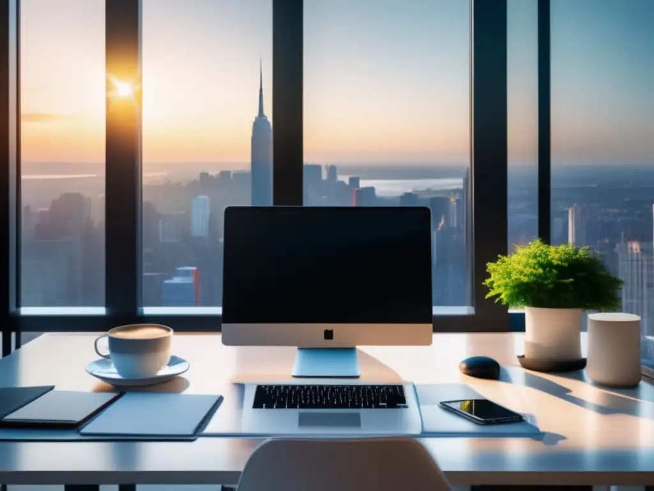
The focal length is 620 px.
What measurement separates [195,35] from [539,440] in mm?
2010

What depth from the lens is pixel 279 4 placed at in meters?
2.39

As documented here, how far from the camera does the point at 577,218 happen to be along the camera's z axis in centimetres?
243

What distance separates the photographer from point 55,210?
247 centimetres

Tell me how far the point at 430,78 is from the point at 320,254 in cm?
113

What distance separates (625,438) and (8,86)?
2347 millimetres

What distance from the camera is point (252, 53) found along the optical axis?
2.46 m

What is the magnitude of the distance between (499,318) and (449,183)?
0.56 meters

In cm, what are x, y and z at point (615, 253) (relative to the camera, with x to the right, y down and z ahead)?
(110, 3, 238)

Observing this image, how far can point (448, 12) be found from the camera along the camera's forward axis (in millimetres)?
2455

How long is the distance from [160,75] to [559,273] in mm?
1677

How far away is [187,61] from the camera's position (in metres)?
2.46

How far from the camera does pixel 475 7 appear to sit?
94.0 inches

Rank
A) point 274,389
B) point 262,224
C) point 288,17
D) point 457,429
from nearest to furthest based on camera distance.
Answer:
point 457,429
point 274,389
point 262,224
point 288,17

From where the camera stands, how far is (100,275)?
2455 mm

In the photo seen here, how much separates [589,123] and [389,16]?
0.89 meters

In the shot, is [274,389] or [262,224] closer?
[274,389]

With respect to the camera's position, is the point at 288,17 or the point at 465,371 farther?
the point at 288,17

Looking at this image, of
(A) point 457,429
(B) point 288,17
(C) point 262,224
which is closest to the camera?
(A) point 457,429

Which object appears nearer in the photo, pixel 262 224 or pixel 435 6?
pixel 262 224

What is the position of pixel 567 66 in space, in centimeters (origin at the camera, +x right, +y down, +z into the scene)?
(94, -70, 243)

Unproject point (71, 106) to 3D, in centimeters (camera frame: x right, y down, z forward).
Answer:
(-100, -55, 245)

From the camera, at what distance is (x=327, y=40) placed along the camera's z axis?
245cm
